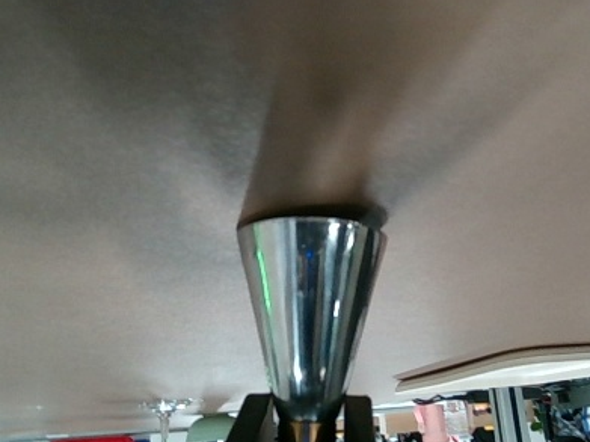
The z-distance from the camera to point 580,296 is 11.0 inches.
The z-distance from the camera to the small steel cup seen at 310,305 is 5.3 inches.
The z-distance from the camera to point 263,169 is 5.0 inches.
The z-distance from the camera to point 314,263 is 5.3 inches.
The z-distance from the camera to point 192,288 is 8.6 inches.
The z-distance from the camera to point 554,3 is 3.2 inches.
